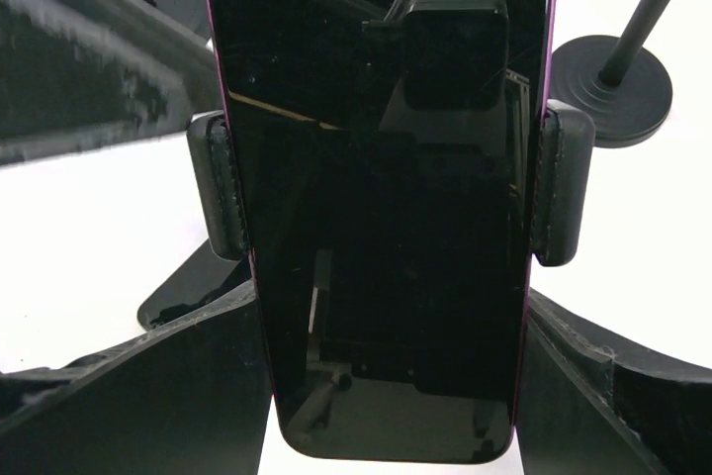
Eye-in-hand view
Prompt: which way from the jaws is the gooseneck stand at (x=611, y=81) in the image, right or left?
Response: Right

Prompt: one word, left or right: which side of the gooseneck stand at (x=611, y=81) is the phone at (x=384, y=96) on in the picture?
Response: Left

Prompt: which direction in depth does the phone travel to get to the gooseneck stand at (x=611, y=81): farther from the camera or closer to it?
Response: Farther

